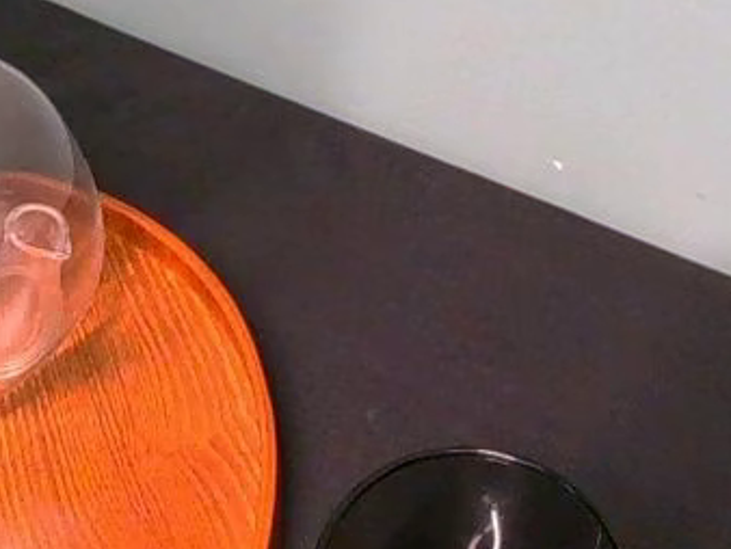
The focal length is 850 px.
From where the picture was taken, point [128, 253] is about 33.8 centimetres away.
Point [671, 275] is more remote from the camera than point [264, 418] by 6.2 centimetres.
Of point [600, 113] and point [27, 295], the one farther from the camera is point [600, 113].
